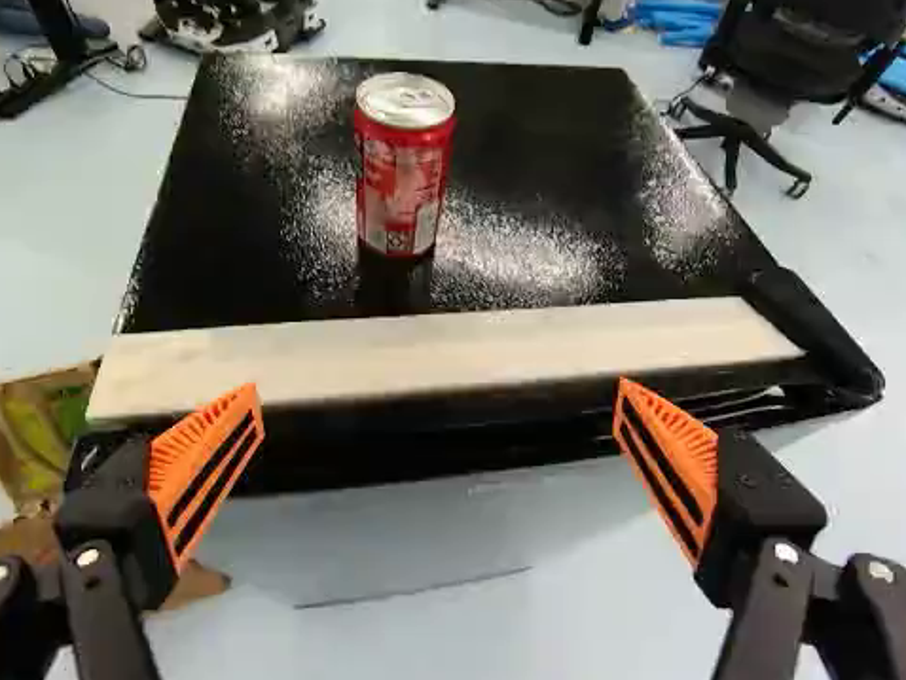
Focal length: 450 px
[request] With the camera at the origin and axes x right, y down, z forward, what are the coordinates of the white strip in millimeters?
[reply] (-69, 39, 258)
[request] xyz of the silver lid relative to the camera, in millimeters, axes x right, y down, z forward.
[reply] (-21, -113, 258)
